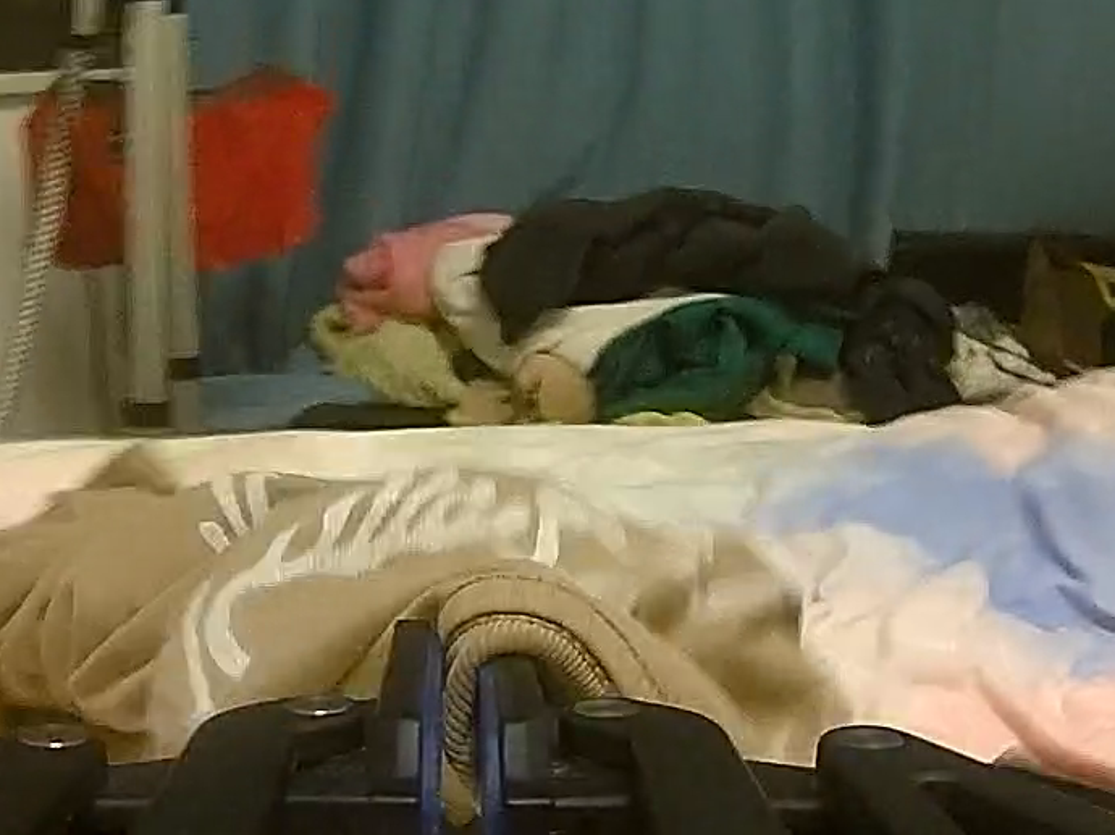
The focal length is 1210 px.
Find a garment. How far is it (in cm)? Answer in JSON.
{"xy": [684, 239], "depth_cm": 130.5}
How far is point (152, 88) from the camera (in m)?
1.044
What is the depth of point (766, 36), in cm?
167.5
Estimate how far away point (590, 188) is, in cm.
167.2
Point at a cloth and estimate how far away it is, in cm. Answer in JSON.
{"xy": [710, 356], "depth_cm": 125.8}
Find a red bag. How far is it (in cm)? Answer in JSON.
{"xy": [262, 123], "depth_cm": 122.4}
